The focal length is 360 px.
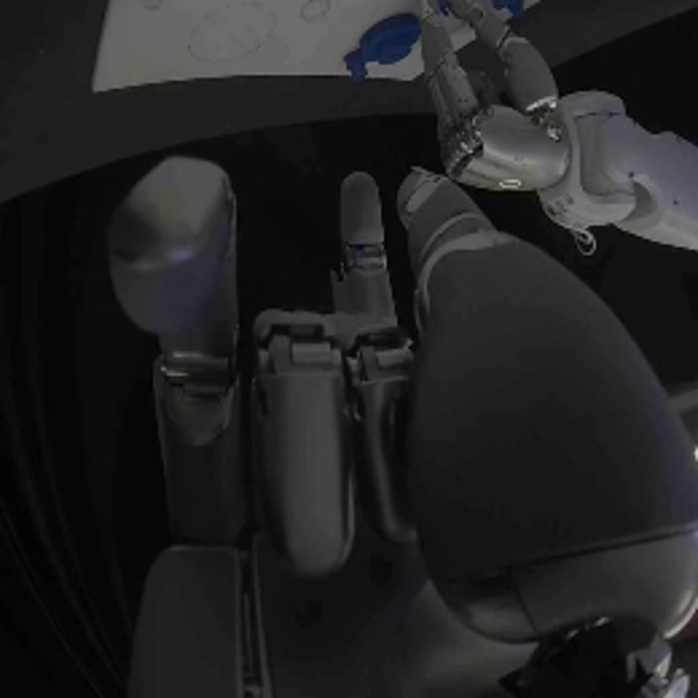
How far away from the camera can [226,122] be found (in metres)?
0.354

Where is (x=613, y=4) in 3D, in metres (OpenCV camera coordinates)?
(0.352, -0.384, 0.308)

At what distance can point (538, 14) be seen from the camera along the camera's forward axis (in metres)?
0.314

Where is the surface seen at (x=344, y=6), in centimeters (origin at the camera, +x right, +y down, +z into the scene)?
(-1.3, -20.1, 22.0)

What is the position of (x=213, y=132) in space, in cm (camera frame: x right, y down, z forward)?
(-15.8, -18.3, 36.3)

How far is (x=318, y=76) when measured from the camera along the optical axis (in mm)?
334

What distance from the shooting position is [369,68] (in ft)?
1.171

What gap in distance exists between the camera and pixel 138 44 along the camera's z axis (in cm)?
17.5

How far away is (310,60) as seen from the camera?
28.8 centimetres

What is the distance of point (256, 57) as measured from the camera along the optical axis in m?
0.252

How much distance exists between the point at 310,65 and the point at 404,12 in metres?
0.098

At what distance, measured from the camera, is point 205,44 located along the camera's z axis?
0.207 m

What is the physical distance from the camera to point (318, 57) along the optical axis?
0.946ft
